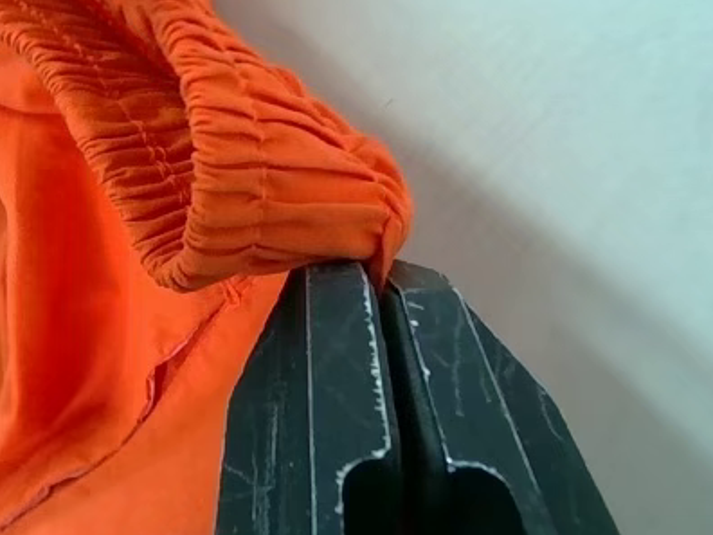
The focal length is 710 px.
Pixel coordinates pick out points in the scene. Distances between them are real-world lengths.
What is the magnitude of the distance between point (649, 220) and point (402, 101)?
0.071 meters

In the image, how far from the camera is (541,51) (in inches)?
6.26

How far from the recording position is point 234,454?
0.061 metres

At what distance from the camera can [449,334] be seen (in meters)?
0.070

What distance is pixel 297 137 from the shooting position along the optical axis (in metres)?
0.080

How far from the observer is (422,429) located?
0.063 m

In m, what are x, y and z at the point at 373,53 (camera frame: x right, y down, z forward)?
(0.005, -0.058, 0.189)

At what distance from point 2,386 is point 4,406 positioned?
0.56 inches

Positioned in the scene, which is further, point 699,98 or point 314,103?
point 699,98

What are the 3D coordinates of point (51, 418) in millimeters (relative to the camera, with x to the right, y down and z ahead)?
(-70, 35, 161)

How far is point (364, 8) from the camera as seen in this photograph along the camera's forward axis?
0.665ft

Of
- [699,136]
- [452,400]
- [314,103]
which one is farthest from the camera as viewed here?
[699,136]

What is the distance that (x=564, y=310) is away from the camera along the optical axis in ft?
0.400

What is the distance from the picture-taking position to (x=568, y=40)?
15.7 centimetres

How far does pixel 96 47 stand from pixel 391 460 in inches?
2.57

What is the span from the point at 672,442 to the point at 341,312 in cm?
6.0

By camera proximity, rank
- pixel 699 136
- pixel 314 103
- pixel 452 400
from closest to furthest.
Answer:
pixel 452 400 → pixel 314 103 → pixel 699 136

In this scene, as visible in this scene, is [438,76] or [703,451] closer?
[703,451]

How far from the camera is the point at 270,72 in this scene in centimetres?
8.8

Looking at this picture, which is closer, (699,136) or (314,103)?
(314,103)

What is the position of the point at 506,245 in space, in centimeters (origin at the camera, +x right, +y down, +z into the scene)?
(2.8, -0.4, 13.5)

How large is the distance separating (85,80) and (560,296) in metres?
0.083
